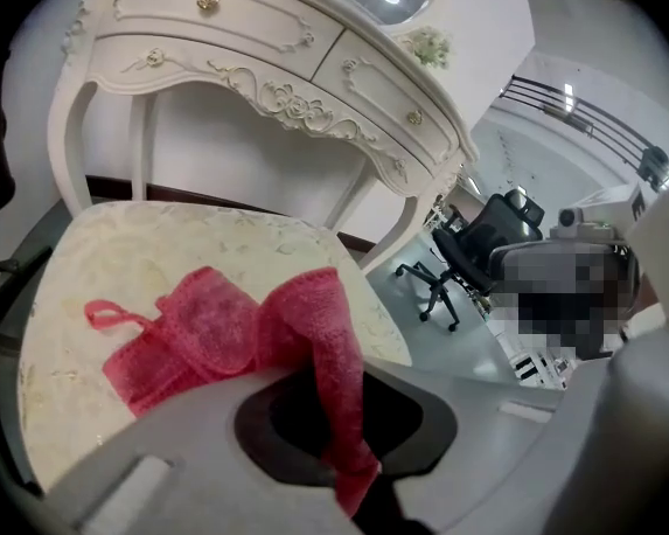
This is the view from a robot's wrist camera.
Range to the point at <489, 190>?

roughly 169.7in

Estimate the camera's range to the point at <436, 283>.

roughly 47.8in

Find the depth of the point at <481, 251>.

roughly 44.2in

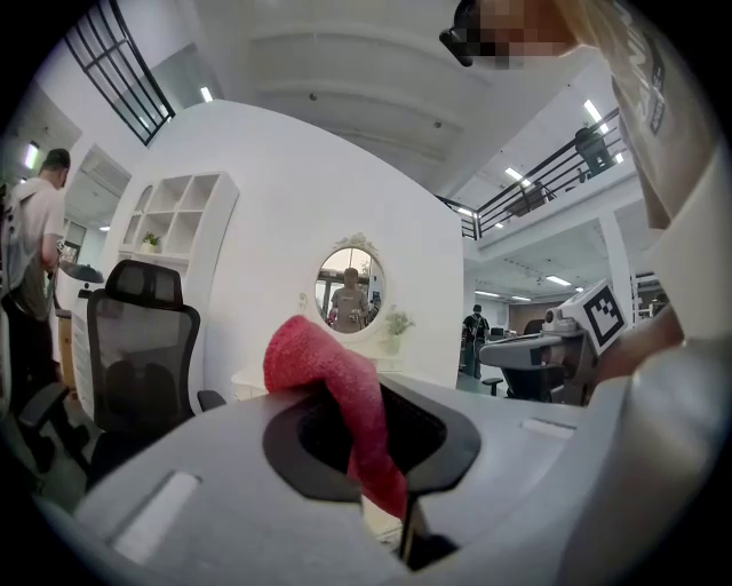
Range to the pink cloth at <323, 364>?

roughly 2.6in

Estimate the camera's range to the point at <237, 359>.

roughly 37.9in

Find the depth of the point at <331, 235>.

roughly 45.9in

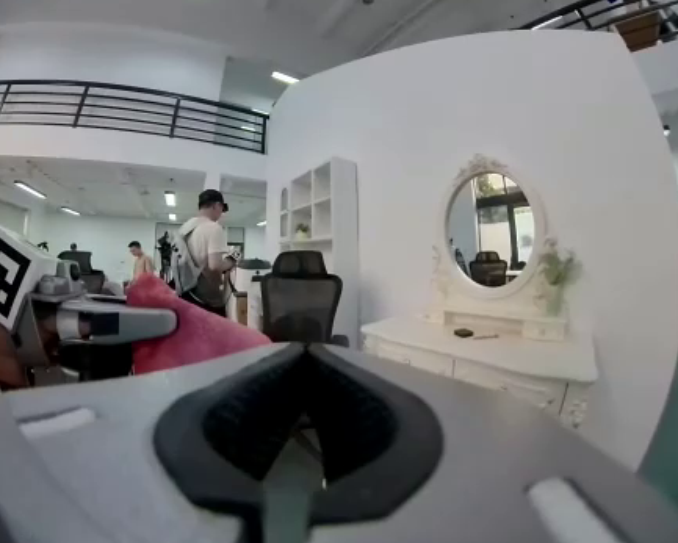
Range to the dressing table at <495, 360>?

roughly 30.5in

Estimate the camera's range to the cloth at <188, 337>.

roughly 7.9in

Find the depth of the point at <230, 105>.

roughly 118.3in

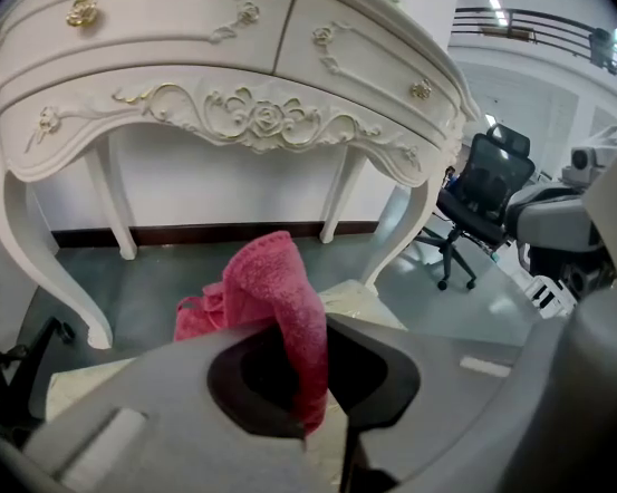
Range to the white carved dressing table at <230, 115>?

roughly 5.4in

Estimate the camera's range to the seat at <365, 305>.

roughly 6.9in

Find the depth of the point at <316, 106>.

roughly 6.4in

